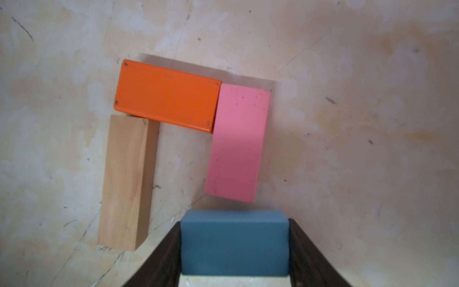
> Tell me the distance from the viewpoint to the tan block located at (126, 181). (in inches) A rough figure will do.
Approx. 4 inches.
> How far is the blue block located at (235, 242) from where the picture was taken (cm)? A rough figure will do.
Approx. 8 centimeters.
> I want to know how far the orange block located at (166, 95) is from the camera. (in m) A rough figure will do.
Approx. 0.09 meters.
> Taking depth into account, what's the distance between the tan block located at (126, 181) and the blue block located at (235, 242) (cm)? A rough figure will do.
Approx. 7 centimeters.
